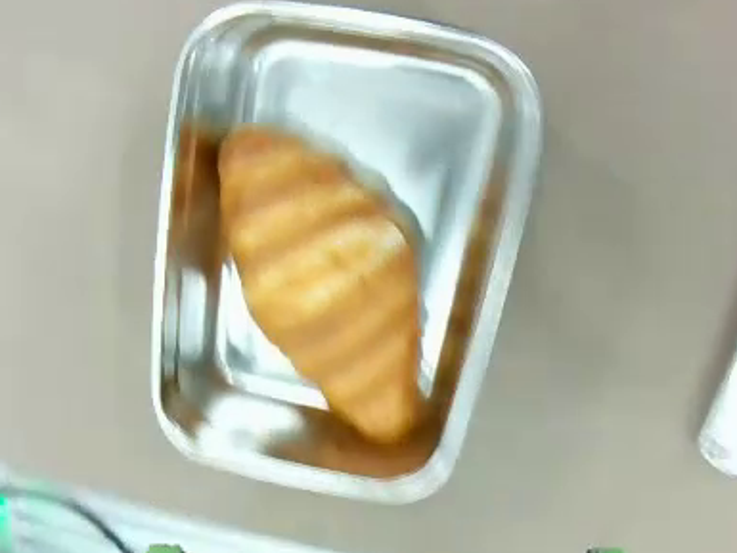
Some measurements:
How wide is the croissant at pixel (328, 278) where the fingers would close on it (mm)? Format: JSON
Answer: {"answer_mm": 72}
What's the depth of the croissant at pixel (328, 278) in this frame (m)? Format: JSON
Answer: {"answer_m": 0.262}
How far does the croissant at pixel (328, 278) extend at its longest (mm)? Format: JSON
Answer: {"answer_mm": 128}
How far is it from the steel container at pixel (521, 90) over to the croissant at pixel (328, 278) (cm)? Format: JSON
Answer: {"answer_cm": 10.0}
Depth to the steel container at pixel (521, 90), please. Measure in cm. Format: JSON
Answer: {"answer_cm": 21.0}
